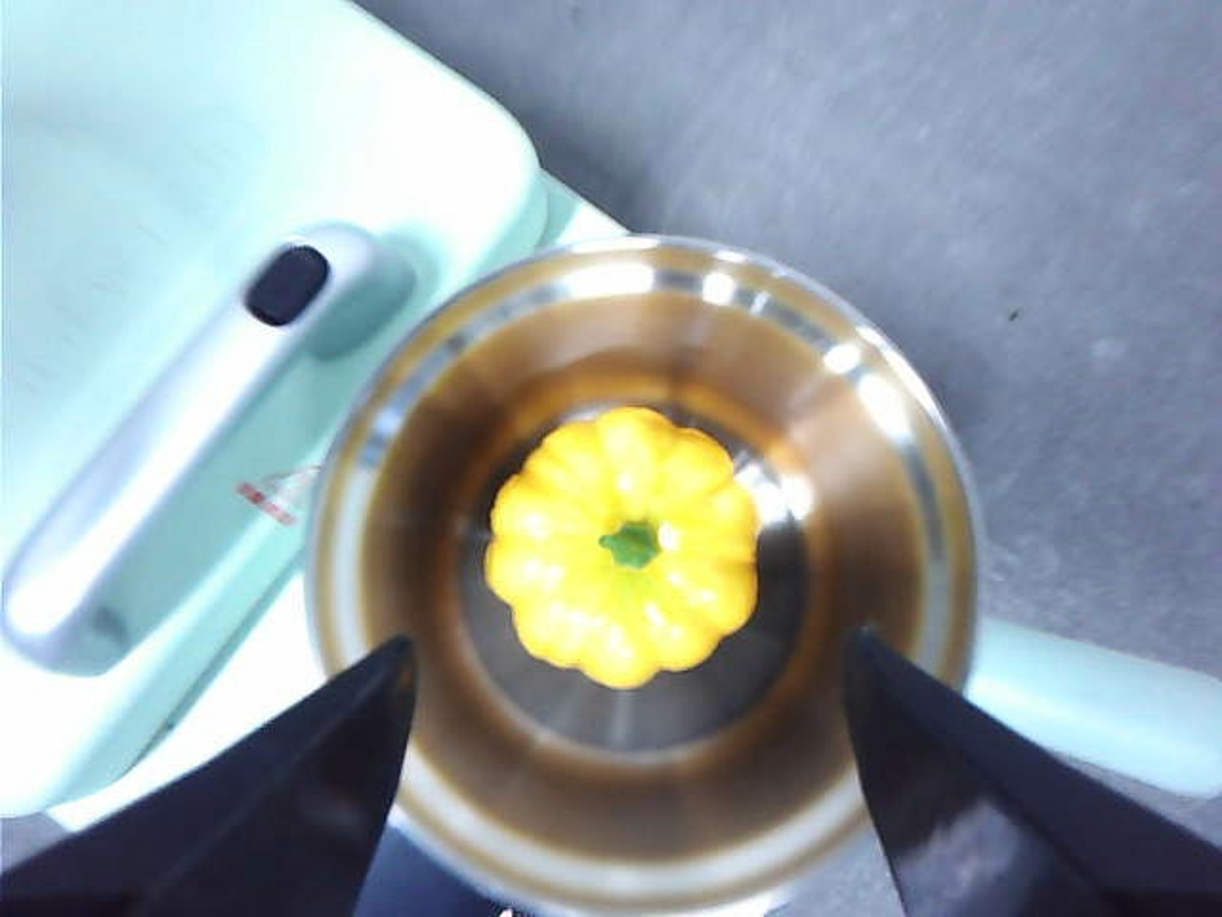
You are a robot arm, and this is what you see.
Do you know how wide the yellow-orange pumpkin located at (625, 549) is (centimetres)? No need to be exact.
Around 7 centimetres, I'd say.

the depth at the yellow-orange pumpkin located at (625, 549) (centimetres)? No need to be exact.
About 23 centimetres.

